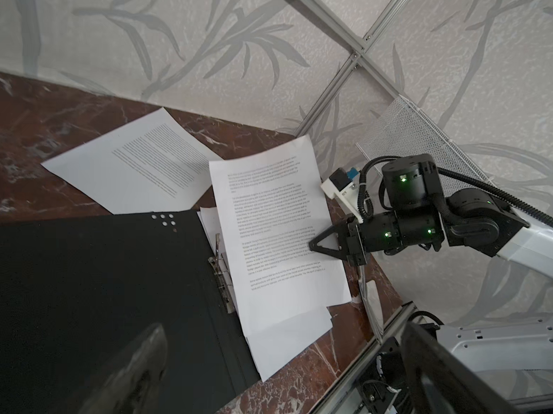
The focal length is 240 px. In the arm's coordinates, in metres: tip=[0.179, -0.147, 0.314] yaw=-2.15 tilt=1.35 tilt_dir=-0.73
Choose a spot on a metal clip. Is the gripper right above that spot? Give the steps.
Metal clip: at (221, 269)
Going straight down, the gripper lands: below the picture
Error right in the picture ~ 0.066 m
Error up in the picture ~ 0.215 m
Picture right, in the arm's axes = (cos(yaw), sin(yaw)) = (cos(-2.15), sin(-2.15)) = (-0.547, -0.837)
Picture up, in the arm's axes = (-sin(yaw), cos(yaw)) = (0.837, -0.547)
Move = error right * picture right + error up * picture up = 0.066 * (-0.547, -0.837) + 0.215 * (0.837, -0.547) = (0.144, -0.173) m
New position = tip + move = (0.179, -0.147) + (0.144, -0.173) = (0.323, -0.320) m
Length of the move = sqrt(0.144**2 + (-0.173)**2) = 0.225 m
Lined up (within 0.02 m)? 0.225 >= 0.02, so no
